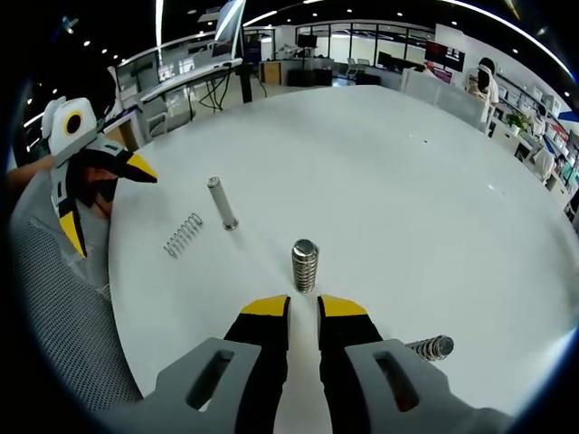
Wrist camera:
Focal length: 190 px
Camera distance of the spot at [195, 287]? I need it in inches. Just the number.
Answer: 5.6
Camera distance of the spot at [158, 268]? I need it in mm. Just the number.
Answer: 151
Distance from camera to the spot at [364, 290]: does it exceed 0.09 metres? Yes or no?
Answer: Yes
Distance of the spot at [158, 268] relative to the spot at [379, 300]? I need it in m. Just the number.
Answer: 0.208
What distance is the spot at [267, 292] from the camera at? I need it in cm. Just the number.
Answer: 14.1
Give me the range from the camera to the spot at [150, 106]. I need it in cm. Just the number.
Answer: 139.5
